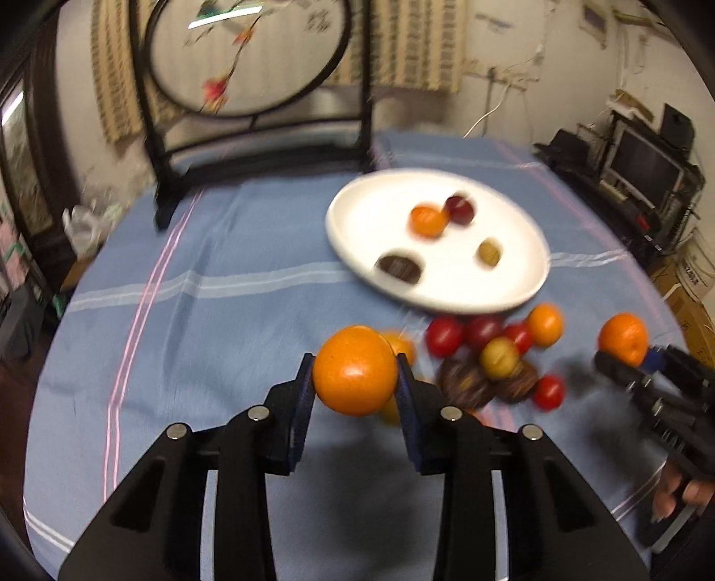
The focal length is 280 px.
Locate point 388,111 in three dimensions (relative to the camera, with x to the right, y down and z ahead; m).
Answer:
(0.138, -0.733, 0.921)

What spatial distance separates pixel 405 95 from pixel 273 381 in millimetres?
1120

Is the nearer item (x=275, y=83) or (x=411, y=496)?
(x=411, y=496)

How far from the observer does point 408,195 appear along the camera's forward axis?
35.6 centimetres

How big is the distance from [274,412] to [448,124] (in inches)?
48.98

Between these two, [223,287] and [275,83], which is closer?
[223,287]

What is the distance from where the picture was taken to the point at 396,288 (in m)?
0.215

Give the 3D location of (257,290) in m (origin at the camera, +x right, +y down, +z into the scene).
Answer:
(-0.094, -0.004, 0.257)

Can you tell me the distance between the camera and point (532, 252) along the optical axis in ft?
0.891

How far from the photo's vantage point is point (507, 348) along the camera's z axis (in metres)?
0.169

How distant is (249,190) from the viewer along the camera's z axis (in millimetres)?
382

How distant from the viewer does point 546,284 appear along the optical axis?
259 mm

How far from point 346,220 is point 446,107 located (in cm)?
100.1

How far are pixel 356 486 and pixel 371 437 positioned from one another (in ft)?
0.119

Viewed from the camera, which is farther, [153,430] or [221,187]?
[221,187]

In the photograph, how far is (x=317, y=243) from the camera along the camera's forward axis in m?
0.304

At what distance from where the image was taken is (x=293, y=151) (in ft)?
1.228

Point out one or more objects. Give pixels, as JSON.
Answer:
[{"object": "monitor", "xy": [644, 166]}]
